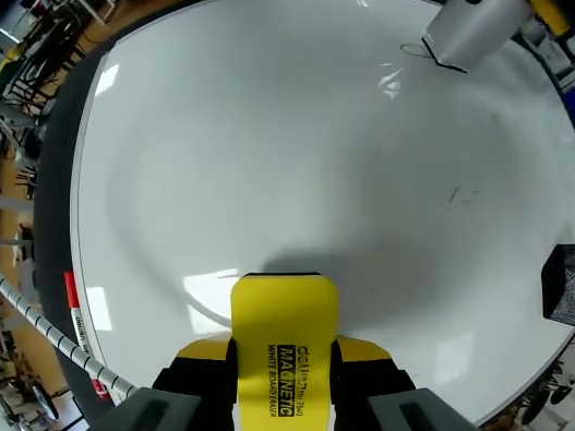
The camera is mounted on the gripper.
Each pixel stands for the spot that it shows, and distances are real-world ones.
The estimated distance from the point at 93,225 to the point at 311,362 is 20.7 centimeters.
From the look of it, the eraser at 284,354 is 8.7 centimeters from the camera.
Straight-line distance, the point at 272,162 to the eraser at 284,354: 11.7 centimeters.
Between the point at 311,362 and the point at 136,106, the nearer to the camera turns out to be the point at 311,362.
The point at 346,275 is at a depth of 14.0 centimeters.
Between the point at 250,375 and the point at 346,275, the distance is 8.5 centimeters.
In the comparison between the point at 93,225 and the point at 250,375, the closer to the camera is the point at 250,375.
